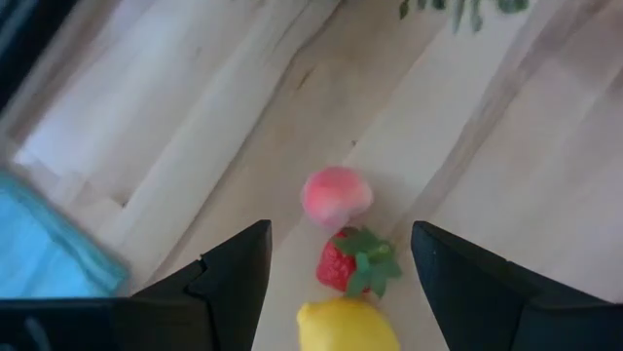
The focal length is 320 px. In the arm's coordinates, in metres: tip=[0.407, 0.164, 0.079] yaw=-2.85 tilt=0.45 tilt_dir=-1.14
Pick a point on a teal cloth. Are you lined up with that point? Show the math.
Teal cloth: at (50, 258)
Going straight down, the gripper lands at: (341, 226)
Error right in the image ≈ -0.172 m
Error up in the image ≈ -0.019 m
Image right, in the arm's axes = (cos(yaw), sin(yaw)) = (cos(-2.85), sin(-2.85)) = (-0.958, -0.287)
Image up, in the arm's axes = (-sin(yaw), cos(yaw)) = (0.287, -0.958)
Move = error right × image right + error up × image up = -0.172 × (-0.958, -0.287) + (-0.019) × (0.287, -0.958) = (0.159, 0.068) m
Target = tip + move = (0.407, 0.164) + (0.159, 0.068) = (0.566, 0.232) m
Distance to move = √(0.159² + 0.068²) = 0.173 m
Lined up (within 0.02 m)? 0.173 ≥ 0.02, so no
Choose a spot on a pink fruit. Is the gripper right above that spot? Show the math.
Pink fruit: at (336, 193)
Going straight down, the gripper lands at: (341, 226)
Error right in the image ≈ -0.002 m
Error up in the image ≈ 0.016 m
Image right, in the arm's axes = (cos(yaw), sin(yaw)) = (cos(-2.85), sin(-2.85)) = (-0.958, -0.287)
Image up, in the arm's axes = (-sin(yaw), cos(yaw)) = (0.287, -0.958)
Move = error right × image right + error up × image up = -0.002 × (-0.958, -0.287) + 0.016 × (0.287, -0.958) = (0.007, -0.015) m
Target = tip + move = (0.407, 0.164) + (0.007, -0.015) = (0.414, 0.149) m
Distance to move = √(0.007² + (-0.015)²) = 0.017 m
Lined up (within 0.02 m)? 0.017 < 0.02, so yes
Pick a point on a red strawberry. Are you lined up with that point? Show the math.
Red strawberry: at (356, 263)
Going straight down, the gripper lands at: (341, 226)
Error right in the image ≈ 0.007 m
Error up in the image ≈ -0.017 m
Image right, in the arm's axes = (cos(yaw), sin(yaw)) = (cos(-2.85), sin(-2.85)) = (-0.958, -0.287)
Image up, in the arm's axes = (-sin(yaw), cos(yaw)) = (0.287, -0.958)
Move = error right × image right + error up × image up = 0.007 × (-0.958, -0.287) + (-0.017) × (0.287, -0.958) = (-0.012, 0.014) m
Target = tip + move = (0.407, 0.164) + (-0.012, 0.014) = (0.395, 0.178) m
Distance to move = √((-0.012)² + 0.014²) = 0.018 m
Lined up (within 0.02 m)? 0.018 < 0.02, so yes
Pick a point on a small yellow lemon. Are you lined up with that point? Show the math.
Small yellow lemon: at (346, 326)
Going straight down, the gripper lands at: (341, 226)
Error right in the image ≈ 0.001 m
Error up in the image ≈ -0.045 m
Image right, in the arm's axes = (cos(yaw), sin(yaw)) = (cos(-2.85), sin(-2.85)) = (-0.958, -0.287)
Image up, in the arm's axes = (-sin(yaw), cos(yaw)) = (0.287, -0.958)
Move = error right × image right + error up × image up = 0.001 × (-0.958, -0.287) + (-0.045) × (0.287, -0.958) = (-0.014, 0.043) m
Target = tip + move = (0.407, 0.164) + (-0.014, 0.043) = (0.393, 0.207) m
Distance to move = √((-0.014)² + 0.043²) = 0.045 m
Lined up (within 0.02 m)? 0.045 ≥ 0.02, so no
